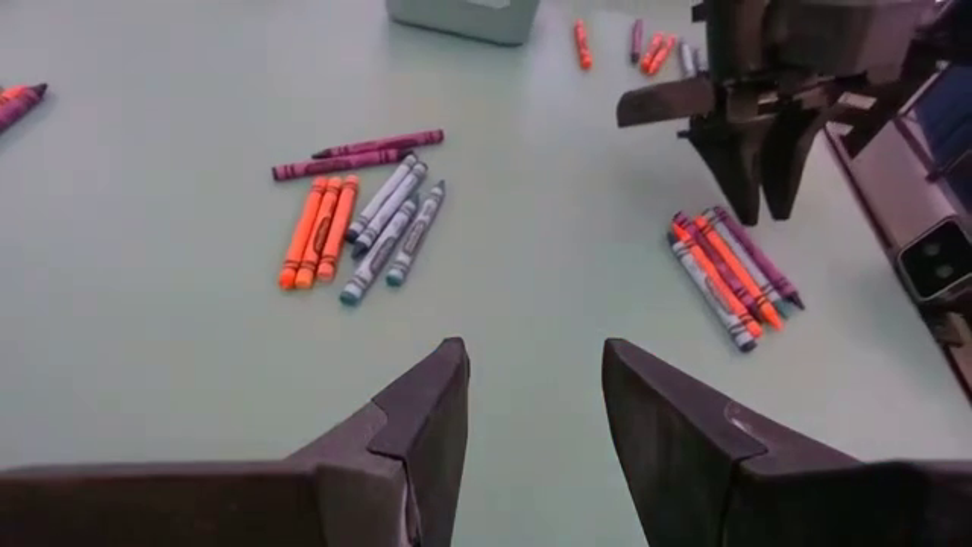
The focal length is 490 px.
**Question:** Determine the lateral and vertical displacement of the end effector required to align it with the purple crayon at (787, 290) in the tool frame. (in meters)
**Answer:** Right by 0.175 m, down by 0.056 m.

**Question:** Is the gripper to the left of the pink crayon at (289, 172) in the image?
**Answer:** No.

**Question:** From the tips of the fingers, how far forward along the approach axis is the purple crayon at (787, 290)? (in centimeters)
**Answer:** Approximately 18.9 cm.

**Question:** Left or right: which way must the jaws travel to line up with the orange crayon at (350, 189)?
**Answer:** Left.

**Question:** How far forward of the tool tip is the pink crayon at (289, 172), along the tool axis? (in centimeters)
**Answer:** Approximately 22.1 cm.

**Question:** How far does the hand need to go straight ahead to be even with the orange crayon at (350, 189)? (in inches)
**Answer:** Approximately 8.4 in.

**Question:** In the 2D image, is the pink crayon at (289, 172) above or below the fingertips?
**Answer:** Above.

